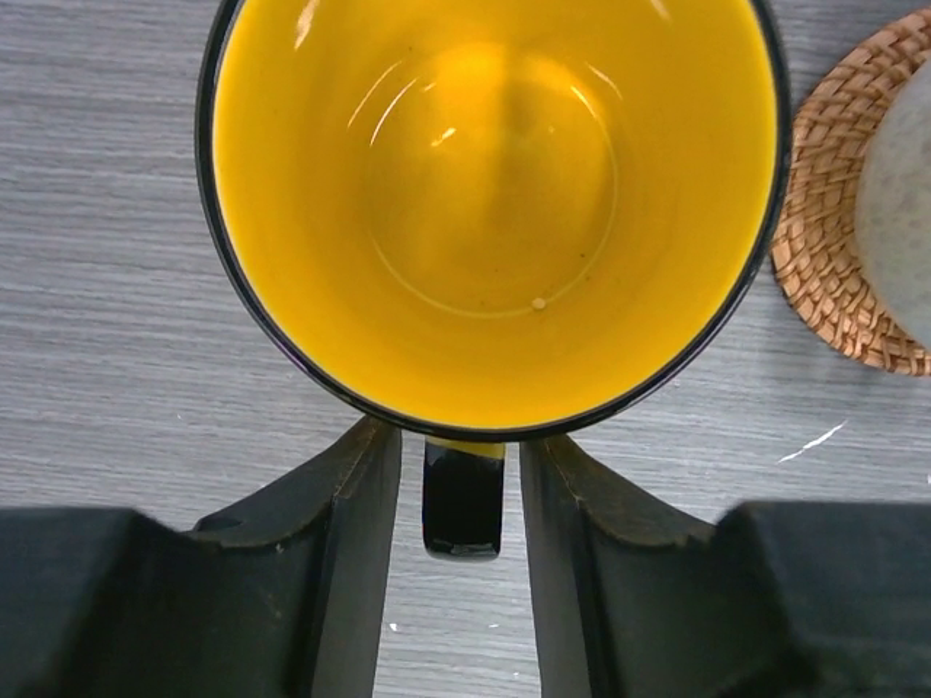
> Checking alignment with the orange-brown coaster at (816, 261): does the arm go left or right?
Right
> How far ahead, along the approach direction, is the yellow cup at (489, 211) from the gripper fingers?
Approximately 4.3 cm
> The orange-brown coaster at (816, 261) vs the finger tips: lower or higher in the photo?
Higher
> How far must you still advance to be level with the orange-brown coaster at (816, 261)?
Approximately 4.8 cm
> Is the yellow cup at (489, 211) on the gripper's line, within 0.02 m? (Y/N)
N
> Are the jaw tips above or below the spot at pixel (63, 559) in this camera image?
Above
